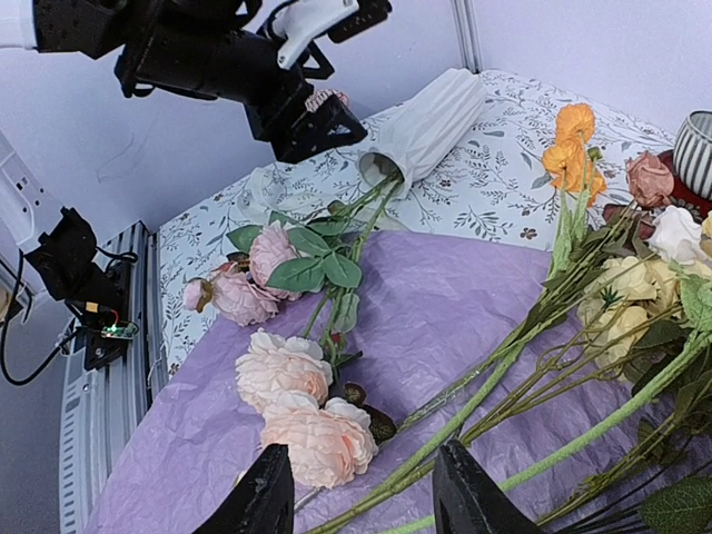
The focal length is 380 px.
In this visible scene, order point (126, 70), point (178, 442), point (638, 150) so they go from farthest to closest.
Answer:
point (638, 150) → point (178, 442) → point (126, 70)

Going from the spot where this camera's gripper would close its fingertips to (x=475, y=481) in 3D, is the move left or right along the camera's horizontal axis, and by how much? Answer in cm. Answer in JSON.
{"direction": "right", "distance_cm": 2.4}

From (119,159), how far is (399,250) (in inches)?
19.86

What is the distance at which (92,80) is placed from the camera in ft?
1.466

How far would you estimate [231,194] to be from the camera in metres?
0.566

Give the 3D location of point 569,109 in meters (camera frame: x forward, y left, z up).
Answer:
(0.377, -0.252, 0.185)

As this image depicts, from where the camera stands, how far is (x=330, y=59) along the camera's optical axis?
23.78 inches

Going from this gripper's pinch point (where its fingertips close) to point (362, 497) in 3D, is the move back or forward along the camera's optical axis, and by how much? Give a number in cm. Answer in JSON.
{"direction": "forward", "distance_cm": 12.4}

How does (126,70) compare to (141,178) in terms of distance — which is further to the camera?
(141,178)

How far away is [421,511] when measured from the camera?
0.202 meters

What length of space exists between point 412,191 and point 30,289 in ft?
2.377

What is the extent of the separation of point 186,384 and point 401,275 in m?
0.227

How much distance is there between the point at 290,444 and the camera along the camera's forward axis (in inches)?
8.06

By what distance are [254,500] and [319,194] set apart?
0.448m

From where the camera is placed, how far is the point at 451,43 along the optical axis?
2.210 ft

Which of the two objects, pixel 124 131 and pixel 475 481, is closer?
pixel 475 481

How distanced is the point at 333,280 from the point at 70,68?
54.6cm

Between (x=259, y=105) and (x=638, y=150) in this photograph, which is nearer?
(x=259, y=105)

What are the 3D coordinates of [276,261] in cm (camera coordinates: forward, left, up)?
(31.6, 6.9, 0.2)

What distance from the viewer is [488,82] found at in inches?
24.40

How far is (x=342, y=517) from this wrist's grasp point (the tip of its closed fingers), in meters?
0.156

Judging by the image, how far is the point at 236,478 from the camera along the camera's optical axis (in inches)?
9.69

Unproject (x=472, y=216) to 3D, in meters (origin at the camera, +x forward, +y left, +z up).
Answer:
(0.383, -0.120, 0.051)

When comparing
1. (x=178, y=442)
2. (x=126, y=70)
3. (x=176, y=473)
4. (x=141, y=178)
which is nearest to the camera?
(x=126, y=70)

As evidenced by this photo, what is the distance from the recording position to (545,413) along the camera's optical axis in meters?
0.224

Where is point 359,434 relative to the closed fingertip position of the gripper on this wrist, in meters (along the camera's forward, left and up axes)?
(0.115, 0.000, -0.048)

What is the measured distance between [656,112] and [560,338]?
0.414m
